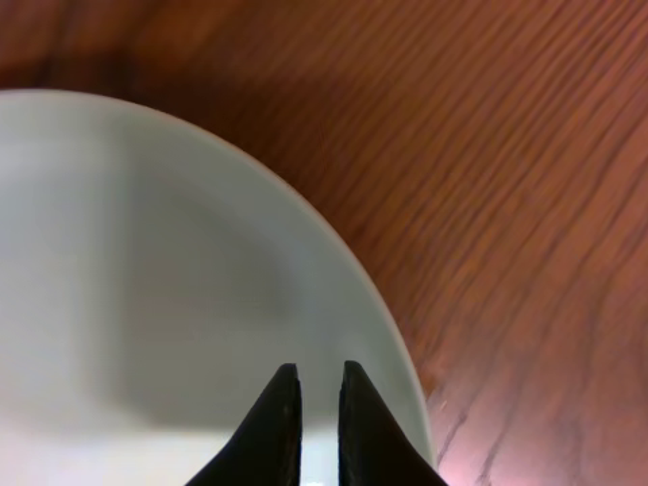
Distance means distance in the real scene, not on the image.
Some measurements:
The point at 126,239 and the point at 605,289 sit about 0.14 metres from each other.
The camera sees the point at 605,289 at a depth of 0.13 metres.
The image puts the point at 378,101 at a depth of 0.14 metres.
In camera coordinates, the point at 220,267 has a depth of 0.13 metres.
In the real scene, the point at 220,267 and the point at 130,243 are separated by 0.03 metres, point to point.
